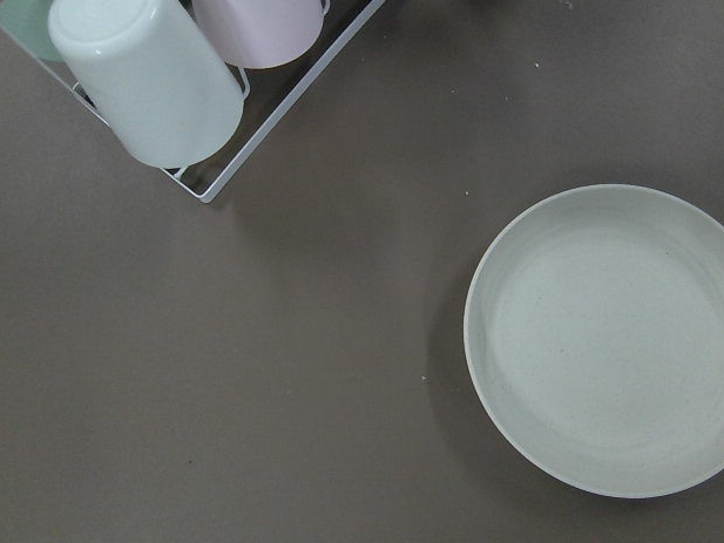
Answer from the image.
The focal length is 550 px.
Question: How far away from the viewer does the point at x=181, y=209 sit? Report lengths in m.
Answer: Looks like 0.397 m.

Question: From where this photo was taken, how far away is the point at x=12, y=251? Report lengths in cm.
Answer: Roughly 39.8 cm.

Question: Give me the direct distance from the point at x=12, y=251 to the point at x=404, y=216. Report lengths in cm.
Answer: Around 28.6 cm.

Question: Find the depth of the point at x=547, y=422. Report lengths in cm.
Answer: That's 35.6 cm.

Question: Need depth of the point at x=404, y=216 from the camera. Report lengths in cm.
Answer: The camera is 38.9 cm from the point at x=404, y=216.

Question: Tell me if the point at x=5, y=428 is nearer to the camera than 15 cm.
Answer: No.

